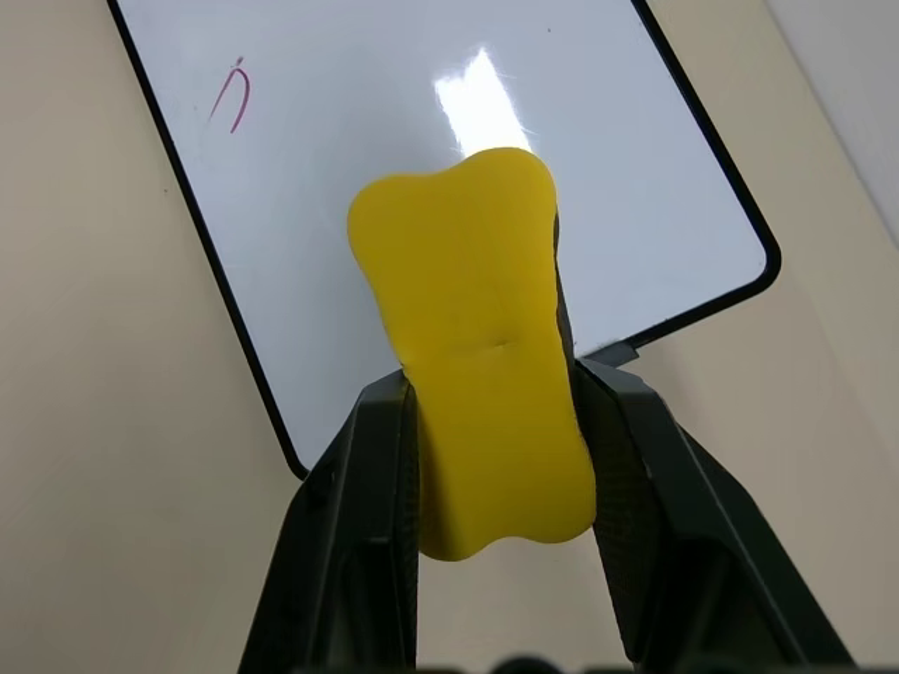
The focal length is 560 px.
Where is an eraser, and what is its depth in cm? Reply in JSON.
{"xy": [478, 365], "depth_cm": 8.6}
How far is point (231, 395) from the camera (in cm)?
22.5
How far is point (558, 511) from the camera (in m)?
0.08
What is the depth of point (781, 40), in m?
0.32
